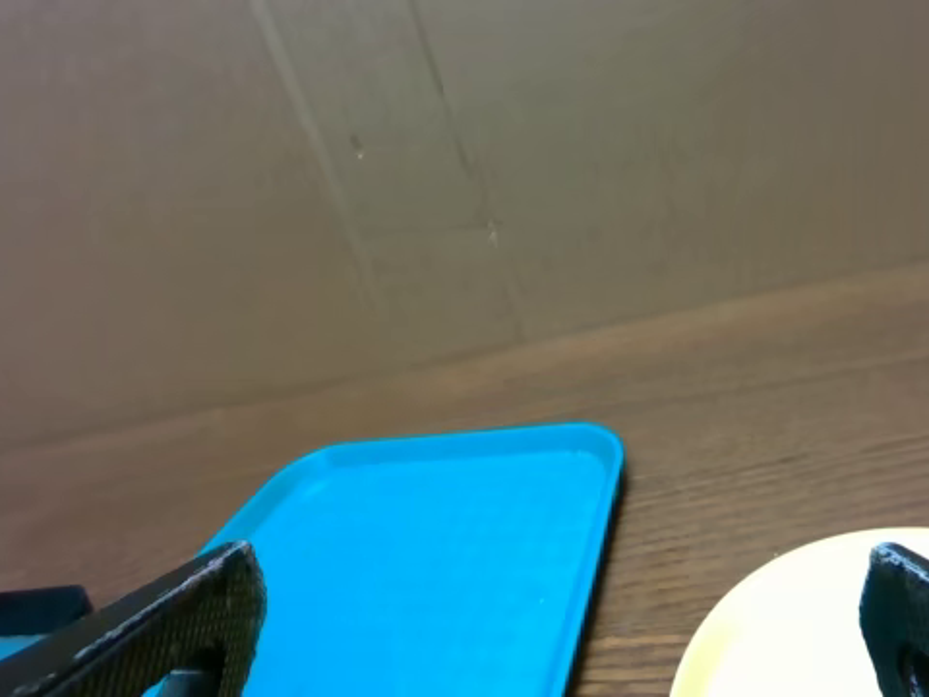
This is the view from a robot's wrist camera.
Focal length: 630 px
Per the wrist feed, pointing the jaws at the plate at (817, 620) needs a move down.
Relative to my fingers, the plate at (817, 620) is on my right.
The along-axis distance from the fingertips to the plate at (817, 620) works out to 12.1 cm.
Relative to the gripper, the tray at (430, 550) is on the left.
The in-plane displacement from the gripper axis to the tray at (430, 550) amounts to 8.3 cm to the left and 20.9 cm down.
